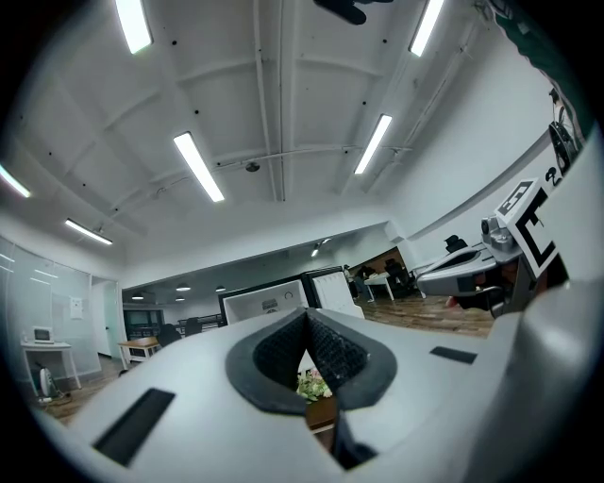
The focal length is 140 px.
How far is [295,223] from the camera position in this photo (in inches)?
131.23

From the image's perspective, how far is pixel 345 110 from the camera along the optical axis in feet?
5.905

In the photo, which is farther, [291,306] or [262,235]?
[262,235]

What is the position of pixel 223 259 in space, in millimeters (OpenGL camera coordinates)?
(-1730, -430, -2863)

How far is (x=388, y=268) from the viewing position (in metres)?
3.458

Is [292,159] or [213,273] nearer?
[292,159]

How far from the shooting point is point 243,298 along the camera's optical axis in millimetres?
624

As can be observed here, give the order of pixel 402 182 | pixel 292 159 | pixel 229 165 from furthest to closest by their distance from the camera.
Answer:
1. pixel 402 182
2. pixel 292 159
3. pixel 229 165

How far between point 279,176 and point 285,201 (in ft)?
2.665

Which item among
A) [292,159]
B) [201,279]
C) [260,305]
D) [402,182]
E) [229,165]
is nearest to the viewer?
[260,305]

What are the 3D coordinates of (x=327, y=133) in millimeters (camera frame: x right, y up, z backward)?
(454, 1906, -2164)

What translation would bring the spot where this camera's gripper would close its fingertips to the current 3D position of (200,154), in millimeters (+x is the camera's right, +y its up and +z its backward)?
(-1158, 1029, -1150)

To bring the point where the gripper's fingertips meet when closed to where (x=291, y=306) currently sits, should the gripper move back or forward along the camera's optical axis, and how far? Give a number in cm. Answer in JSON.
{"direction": "forward", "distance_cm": 67.6}

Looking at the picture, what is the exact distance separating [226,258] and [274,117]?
110.40 inches

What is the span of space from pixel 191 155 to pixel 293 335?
1951mm

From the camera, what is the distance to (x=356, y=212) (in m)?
3.651

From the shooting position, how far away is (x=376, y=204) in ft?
12.590

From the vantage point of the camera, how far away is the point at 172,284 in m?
3.381

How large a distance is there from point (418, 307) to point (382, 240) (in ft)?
7.782

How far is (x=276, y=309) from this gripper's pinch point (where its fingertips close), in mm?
762

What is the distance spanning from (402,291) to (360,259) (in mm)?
1787

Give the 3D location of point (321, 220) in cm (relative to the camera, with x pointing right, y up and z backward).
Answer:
(46.4, 49.3, -344.4)

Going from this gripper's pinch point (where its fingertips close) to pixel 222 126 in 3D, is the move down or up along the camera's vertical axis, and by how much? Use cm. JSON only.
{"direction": "up", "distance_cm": 175.4}

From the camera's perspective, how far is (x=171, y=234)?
281.4 cm

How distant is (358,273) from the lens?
15.467 ft

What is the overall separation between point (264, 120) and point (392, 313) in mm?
4287
